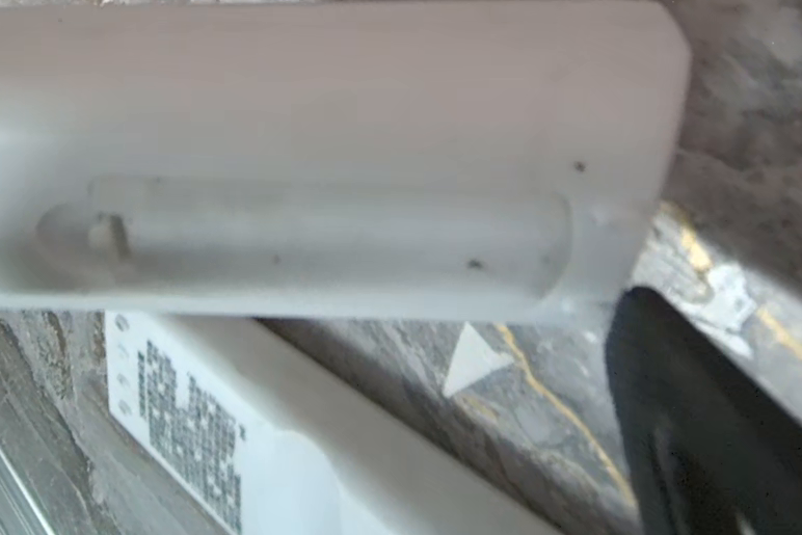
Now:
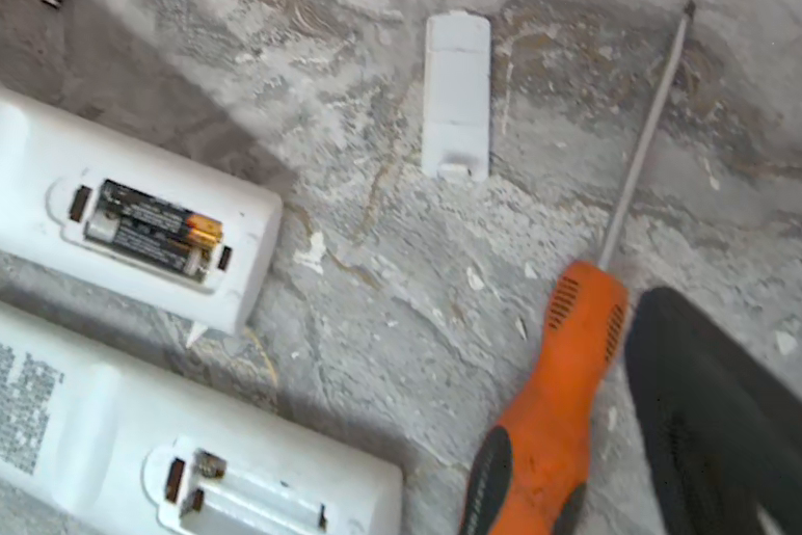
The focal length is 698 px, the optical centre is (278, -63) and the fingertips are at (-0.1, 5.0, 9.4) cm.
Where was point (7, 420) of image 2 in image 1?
[192, 455]
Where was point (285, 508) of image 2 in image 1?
out of view
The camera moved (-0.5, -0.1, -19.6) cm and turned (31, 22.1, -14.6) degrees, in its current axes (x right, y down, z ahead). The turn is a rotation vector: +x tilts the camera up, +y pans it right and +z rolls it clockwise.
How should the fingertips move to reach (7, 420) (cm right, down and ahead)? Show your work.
Same point in image 1: (192, 455)
Lens distortion: small
With the camera's turn undone = (192, 455) rotated by (-31, -22.1, 14.6) degrees = (-980, 1981)
Shift in y = 1981 − 420 = 1561 px
Pixels from centre = 1981 − (-63) = 2044 px
Depth = (focal length × move down − pixels from centre × move ahead) ÷ shift = (698 × (-0.1) − 2044 × (-19.6)) ÷ 1561 = (-69.8 − (-40062.4)) ÷ 1561 = 39992.6 ÷ 1561 = 25.6 cm
Right of the camera ≈ -9.9 cm
Down from the camera ≈ 16.6 cm
Offset = (right, down, depth) − fingertips = (-9.9, 16.6, 25.6) − (-0.1, 5.0, 9.4) = (-9.8, 11.6, 16.2) cm
If I closed now, would that point be between the fingertips? no
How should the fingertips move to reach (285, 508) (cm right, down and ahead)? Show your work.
Same point in image 1: out of view, so can't triangulate
Estimated depth ≈ 22.7 cm
Right of the camera ≈ 0.3 cm
Down from the camera ≈ 17.5 cm
Offset = (right, down, depth) − fingertips = (0.3, 17.5, 22.7) − (-0.1, 5.0, 9.4) = (0.4, 12.5, 13.3) cm
If I closed now, would that point be between the fingertips? no
